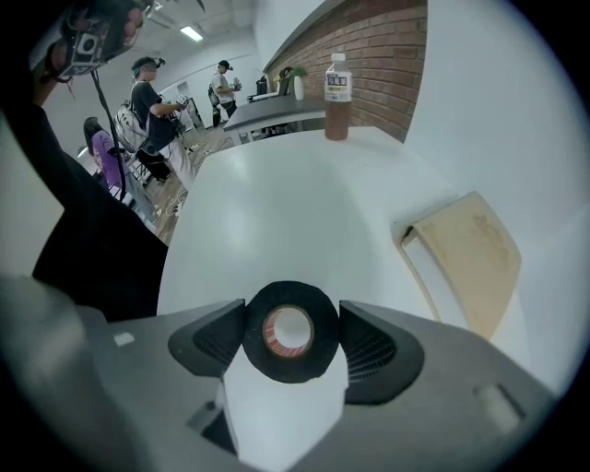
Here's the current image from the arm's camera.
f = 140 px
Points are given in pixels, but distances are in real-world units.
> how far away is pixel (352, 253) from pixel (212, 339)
The straight-line distance between pixel (212, 339) and pixel (352, 253) is 6.0 inches.
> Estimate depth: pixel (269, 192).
Pixel (269, 192) lies at roughly 8.9 inches from the camera.
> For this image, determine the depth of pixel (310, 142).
The camera is separated from pixel (310, 142) by 11.9 inches.
